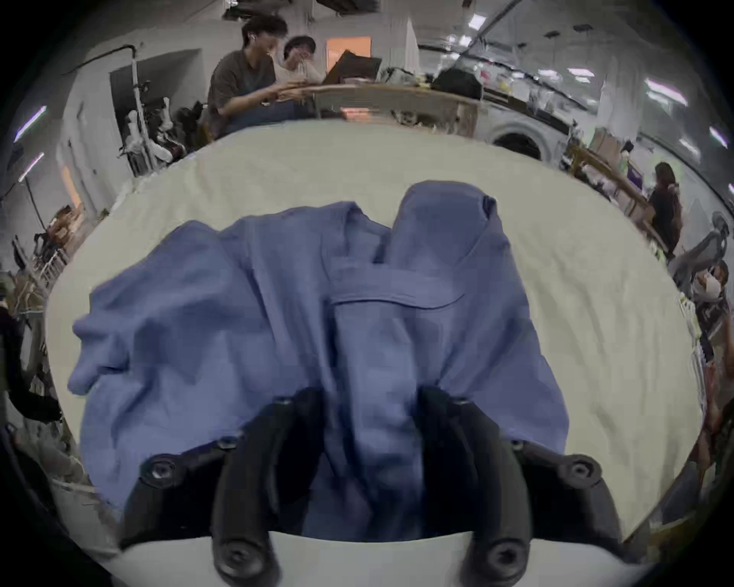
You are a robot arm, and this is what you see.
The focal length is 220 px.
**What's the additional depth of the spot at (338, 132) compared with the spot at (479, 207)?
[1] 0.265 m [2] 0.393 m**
1

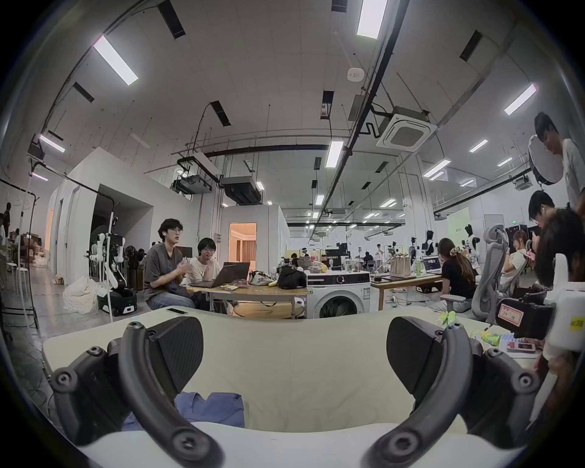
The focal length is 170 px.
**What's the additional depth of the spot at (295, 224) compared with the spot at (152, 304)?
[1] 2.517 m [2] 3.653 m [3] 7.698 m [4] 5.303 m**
3

